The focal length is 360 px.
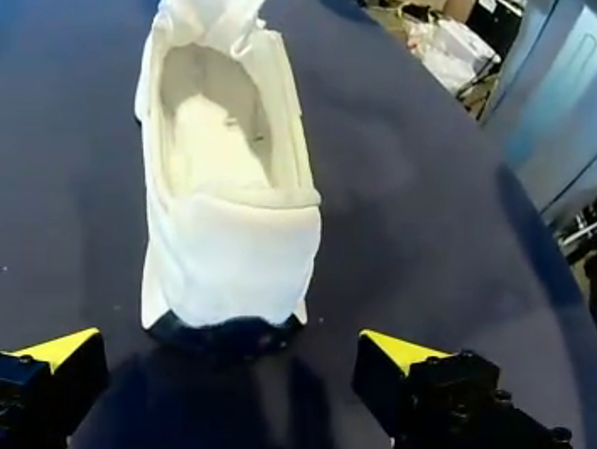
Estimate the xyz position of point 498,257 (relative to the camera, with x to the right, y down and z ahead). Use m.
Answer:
(0.174, 0.030, 0.272)

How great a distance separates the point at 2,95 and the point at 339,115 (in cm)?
32.9

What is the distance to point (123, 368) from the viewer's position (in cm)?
16.6

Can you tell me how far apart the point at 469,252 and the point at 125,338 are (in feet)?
0.84

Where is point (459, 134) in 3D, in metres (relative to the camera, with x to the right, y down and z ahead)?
(0.176, -0.092, 0.348)

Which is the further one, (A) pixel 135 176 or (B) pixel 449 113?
(B) pixel 449 113

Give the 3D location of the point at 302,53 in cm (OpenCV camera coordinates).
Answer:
(1.0, -18.6, 35.9)

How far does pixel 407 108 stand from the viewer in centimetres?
34.7

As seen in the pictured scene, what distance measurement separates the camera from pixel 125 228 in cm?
20.9

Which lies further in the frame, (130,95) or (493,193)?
(493,193)

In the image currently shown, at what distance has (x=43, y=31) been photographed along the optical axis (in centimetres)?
30.1

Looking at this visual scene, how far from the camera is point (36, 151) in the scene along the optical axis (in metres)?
0.22

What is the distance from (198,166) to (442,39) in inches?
90.49

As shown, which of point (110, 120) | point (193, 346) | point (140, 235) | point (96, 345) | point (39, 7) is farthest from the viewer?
point (39, 7)

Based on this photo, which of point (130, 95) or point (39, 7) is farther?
point (39, 7)

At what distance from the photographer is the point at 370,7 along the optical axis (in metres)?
2.32

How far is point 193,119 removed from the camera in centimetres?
23.9

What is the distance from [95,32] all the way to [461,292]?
1.462ft

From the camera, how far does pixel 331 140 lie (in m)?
0.29

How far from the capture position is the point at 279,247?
103mm

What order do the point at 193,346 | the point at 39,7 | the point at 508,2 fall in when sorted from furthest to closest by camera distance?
1. the point at 508,2
2. the point at 39,7
3. the point at 193,346

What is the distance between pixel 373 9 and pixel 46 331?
2823 mm

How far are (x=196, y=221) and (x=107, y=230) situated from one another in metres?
0.14
